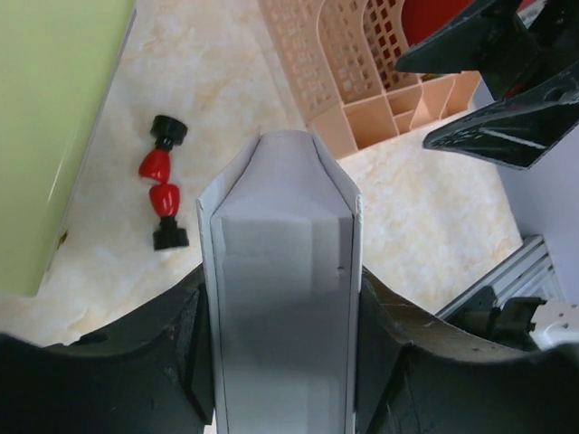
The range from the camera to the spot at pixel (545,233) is 84cm.
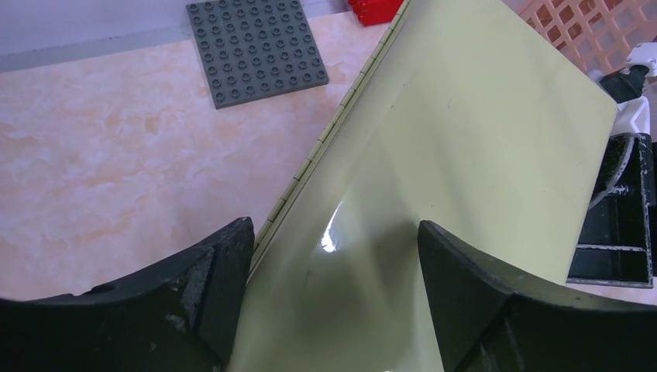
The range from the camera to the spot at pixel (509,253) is 17cm.
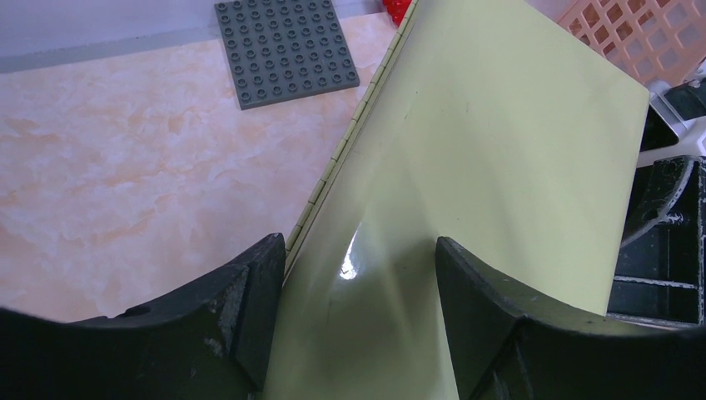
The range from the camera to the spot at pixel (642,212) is 22cm.
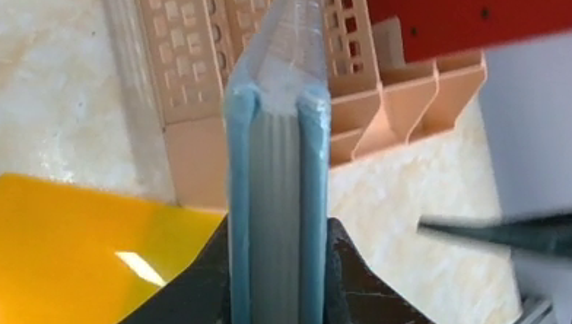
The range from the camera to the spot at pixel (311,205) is 8cm.
